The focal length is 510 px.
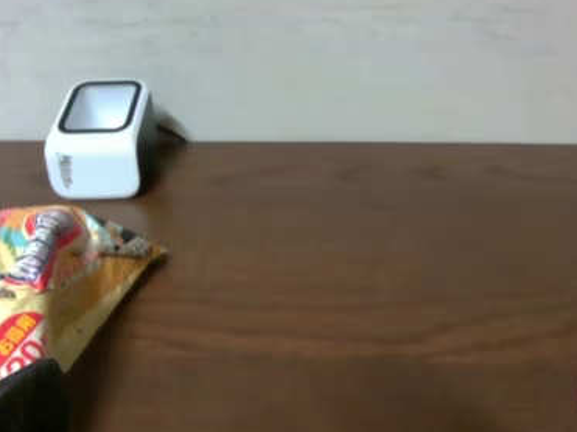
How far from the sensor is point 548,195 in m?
0.48

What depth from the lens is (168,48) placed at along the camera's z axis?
58.1 cm

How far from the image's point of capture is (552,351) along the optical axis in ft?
1.01

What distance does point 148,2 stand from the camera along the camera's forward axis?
558 mm

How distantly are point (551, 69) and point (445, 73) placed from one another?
11.8 cm

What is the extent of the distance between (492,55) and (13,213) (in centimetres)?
49.3

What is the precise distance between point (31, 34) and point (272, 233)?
0.38 m

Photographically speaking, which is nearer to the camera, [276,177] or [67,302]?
[67,302]

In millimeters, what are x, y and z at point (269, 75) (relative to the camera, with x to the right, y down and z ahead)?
(-20, -162, 586)

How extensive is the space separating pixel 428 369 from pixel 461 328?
0.145 ft

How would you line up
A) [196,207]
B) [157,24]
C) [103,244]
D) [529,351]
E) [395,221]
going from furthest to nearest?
[157,24]
[196,207]
[395,221]
[103,244]
[529,351]

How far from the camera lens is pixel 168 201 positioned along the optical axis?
503 millimetres

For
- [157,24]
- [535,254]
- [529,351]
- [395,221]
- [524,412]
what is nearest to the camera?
[524,412]

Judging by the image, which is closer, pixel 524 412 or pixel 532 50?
pixel 524 412

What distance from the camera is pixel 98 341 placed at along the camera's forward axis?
342mm

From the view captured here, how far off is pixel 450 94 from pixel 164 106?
0.34m

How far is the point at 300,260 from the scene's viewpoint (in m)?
0.41

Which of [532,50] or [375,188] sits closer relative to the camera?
[375,188]

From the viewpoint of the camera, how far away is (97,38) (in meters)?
0.58

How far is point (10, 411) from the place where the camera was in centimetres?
7.9

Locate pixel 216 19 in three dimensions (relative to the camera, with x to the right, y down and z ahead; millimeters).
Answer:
(-77, -216, 560)

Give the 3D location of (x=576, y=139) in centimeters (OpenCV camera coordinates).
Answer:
(34.9, -9.3, 58.9)

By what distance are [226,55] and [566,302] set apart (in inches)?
16.96
